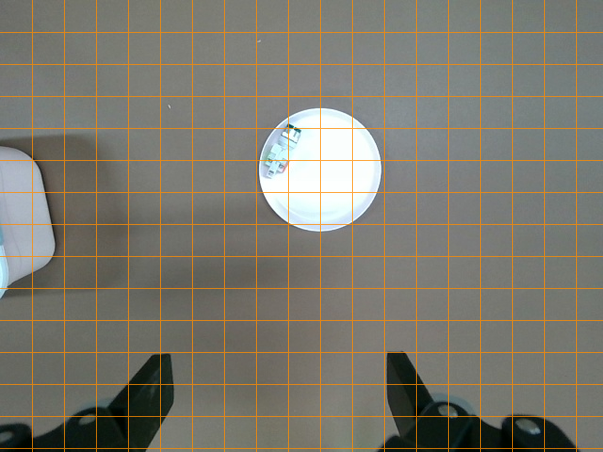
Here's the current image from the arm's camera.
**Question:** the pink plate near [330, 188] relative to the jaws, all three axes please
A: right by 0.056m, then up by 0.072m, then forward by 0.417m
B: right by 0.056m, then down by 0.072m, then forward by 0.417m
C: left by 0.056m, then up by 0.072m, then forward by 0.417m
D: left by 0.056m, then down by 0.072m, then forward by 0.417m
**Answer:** A

